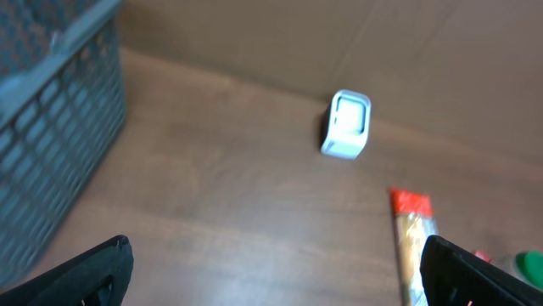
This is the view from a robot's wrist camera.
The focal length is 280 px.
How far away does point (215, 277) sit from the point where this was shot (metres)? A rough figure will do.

0.45 metres

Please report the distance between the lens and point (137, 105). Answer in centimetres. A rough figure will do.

59 centimetres

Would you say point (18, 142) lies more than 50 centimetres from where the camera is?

nope

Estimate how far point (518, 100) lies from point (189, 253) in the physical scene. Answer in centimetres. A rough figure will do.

79 centimetres

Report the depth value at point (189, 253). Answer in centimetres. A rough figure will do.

46 centimetres

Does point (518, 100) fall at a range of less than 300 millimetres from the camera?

nope

